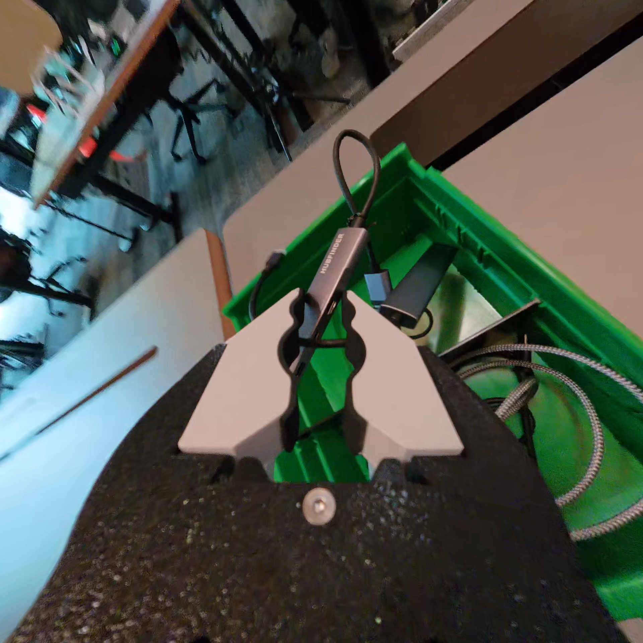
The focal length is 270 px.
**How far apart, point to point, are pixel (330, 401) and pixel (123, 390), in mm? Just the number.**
403

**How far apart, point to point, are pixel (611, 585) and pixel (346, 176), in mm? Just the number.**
409

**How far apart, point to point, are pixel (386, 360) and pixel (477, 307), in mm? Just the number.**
195

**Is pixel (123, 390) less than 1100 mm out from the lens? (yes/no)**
Yes

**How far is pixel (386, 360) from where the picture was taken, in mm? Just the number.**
89

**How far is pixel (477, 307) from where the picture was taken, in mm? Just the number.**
243

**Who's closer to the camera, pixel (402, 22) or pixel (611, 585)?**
pixel (611, 585)

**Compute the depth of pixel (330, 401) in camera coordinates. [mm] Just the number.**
296

